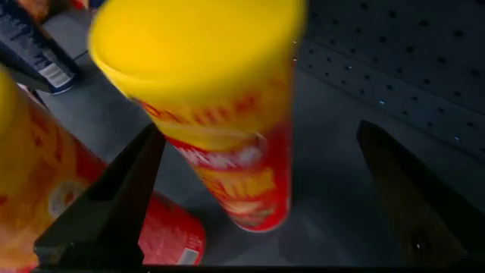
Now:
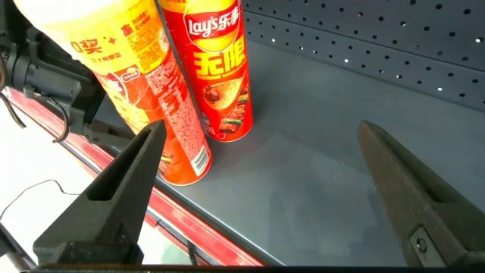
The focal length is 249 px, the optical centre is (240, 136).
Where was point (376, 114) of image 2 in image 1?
out of view
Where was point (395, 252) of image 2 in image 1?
out of view
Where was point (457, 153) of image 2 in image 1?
out of view
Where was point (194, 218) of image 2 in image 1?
out of view
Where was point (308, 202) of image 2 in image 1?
out of view
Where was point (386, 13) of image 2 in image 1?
out of view
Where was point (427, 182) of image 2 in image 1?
on the gripper
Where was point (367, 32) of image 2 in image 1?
out of view
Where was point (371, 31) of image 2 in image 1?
out of view
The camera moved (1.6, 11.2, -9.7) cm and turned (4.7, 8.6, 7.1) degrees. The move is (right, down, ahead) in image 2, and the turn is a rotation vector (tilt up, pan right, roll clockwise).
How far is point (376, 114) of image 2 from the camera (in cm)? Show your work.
Same point in image 1: out of view, so can't triangulate
Depth by eye: about 32.2 cm
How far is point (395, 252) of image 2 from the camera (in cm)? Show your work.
Same point in image 1: out of view, so can't triangulate
Depth by eye: about 22.3 cm
